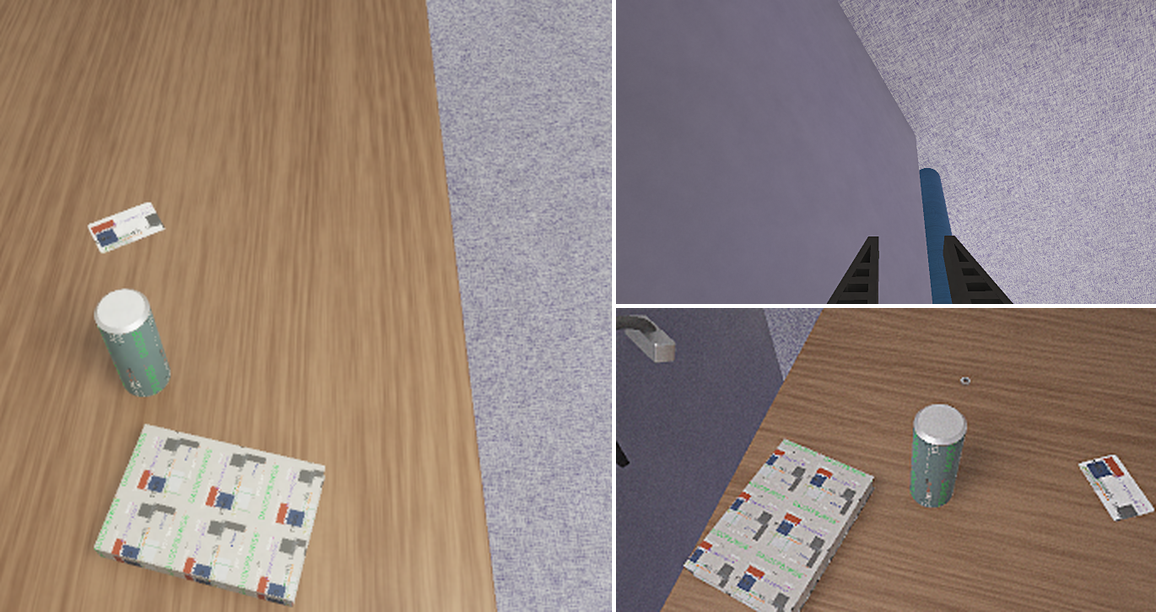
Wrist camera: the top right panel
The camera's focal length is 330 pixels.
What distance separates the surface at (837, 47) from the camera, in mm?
It's roughly 660 millimeters from the lens.

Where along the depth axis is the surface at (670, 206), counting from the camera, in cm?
The surface at (670, 206) sits about 18.3 centimeters away.

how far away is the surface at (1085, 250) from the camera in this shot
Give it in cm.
Close to 122.3 centimeters.

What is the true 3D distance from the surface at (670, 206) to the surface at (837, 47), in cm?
They're about 53.5 centimeters apart.

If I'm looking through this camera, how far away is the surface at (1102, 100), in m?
0.967 meters, roughly.

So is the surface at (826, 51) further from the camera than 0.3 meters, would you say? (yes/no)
yes

